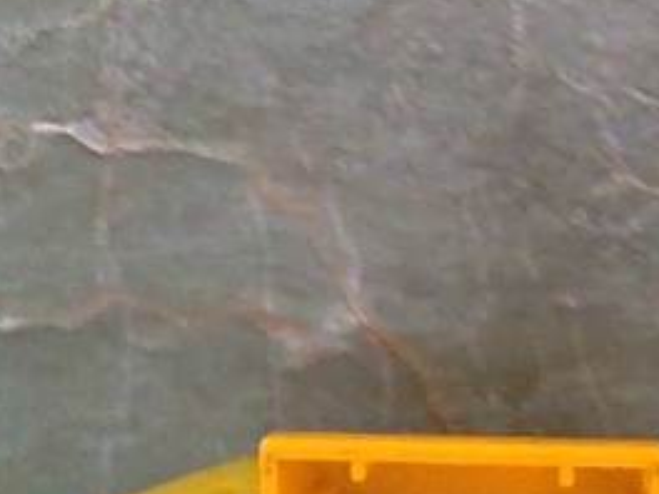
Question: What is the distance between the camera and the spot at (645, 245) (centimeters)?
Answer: Roughly 9.5 centimeters.

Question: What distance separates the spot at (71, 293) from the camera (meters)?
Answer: Looks like 0.112 meters.

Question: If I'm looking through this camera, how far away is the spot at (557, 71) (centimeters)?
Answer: The camera is 9.7 centimeters from the spot at (557, 71).

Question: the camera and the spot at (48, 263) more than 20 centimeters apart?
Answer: Nope

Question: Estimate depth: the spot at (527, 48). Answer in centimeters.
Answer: That's 9.7 centimeters.

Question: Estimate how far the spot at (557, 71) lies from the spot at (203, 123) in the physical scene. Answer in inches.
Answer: Roughly 1.5 inches.

